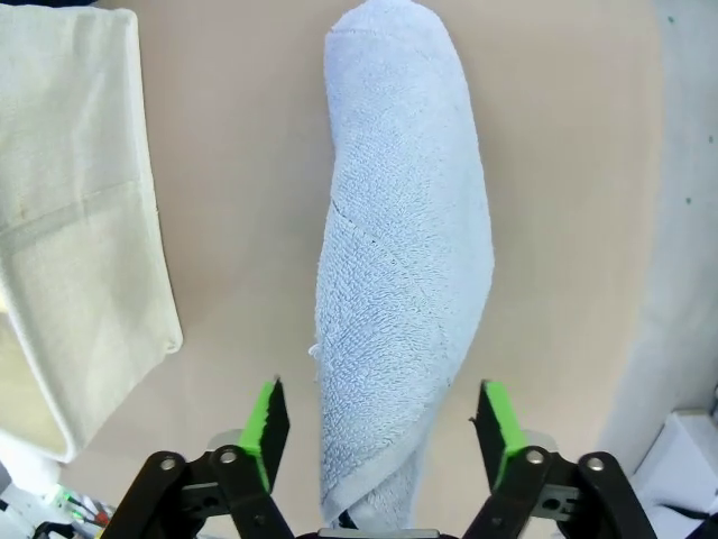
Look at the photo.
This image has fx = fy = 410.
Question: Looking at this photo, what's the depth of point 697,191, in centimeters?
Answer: 102.6 cm

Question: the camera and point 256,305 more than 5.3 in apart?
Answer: yes

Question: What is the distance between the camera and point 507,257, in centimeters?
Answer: 26.2 cm

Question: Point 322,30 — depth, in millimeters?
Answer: 219 mm

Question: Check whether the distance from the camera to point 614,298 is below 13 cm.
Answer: no

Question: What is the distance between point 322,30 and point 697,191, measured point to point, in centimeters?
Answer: 143.0 cm

